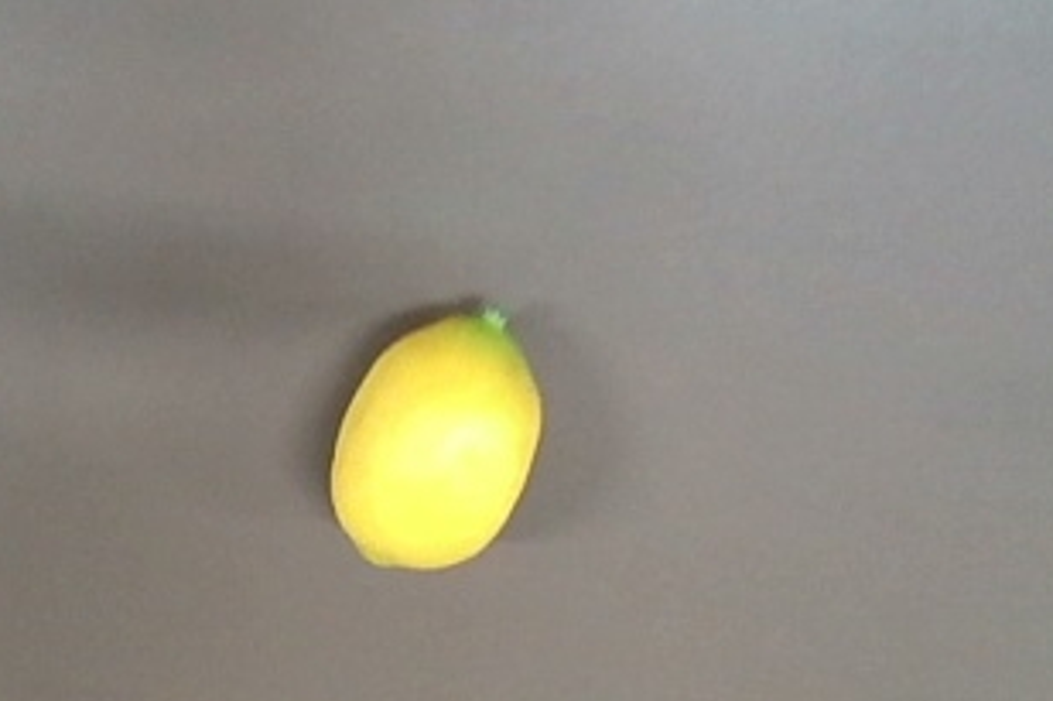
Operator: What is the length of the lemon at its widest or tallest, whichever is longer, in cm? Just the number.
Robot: 9.2
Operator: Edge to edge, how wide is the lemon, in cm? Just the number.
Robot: 6.1
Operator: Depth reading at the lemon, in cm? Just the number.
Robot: 39.7
